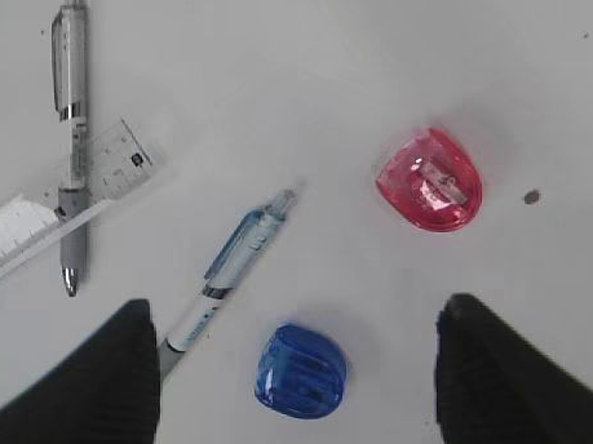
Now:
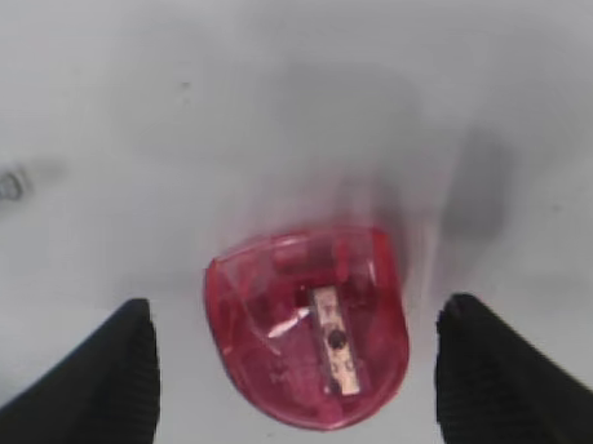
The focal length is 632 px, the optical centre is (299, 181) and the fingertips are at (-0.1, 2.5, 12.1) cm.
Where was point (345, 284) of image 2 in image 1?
[447, 148]
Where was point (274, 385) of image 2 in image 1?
[423, 210]
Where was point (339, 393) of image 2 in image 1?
[451, 203]
